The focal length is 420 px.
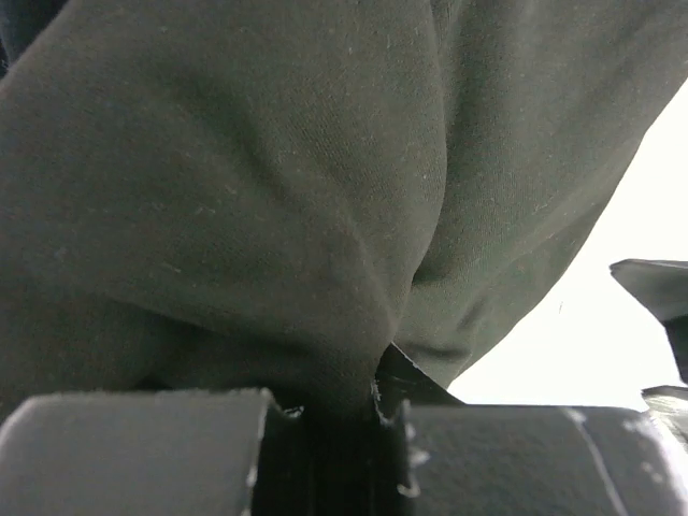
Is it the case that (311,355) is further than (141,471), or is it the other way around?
(311,355)

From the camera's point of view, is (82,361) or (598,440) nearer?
(598,440)

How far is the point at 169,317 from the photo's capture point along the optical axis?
0.301 ft

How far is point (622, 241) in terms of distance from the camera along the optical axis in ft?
1.481

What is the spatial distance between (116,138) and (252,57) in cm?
3.2

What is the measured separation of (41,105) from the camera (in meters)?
0.080

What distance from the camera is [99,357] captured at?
89mm

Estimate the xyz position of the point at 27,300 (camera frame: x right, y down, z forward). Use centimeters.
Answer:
(-6.5, 0.8, 8.3)

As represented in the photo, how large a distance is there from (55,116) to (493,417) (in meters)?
0.092

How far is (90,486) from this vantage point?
0.097ft

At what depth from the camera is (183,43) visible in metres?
0.085

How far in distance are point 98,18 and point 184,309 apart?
61 mm

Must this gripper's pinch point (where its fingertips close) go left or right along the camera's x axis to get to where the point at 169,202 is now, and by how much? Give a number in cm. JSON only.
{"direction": "left", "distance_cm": 3.6}

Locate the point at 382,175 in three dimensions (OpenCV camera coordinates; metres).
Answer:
(0.009, -0.023, 0.113)

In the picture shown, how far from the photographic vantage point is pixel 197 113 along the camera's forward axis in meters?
0.088

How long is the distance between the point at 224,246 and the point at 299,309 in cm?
2.1

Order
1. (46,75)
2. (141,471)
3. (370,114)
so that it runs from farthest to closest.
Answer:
(370,114) > (46,75) > (141,471)

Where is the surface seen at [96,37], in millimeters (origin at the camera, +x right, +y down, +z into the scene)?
(-50, -44, 82)

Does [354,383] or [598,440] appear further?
[354,383]

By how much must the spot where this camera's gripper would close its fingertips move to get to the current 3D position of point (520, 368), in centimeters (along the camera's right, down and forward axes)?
(18.9, 10.0, 31.2)

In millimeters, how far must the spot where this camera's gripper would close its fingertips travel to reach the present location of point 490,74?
108

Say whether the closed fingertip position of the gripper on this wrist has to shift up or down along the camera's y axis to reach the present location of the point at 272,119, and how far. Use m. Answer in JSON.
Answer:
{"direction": "up", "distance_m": 0.050}

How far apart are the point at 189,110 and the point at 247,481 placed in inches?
3.11

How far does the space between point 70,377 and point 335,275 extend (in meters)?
0.060

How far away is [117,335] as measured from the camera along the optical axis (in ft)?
0.295

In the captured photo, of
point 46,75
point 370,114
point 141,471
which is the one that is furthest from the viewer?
point 370,114

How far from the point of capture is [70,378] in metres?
0.088
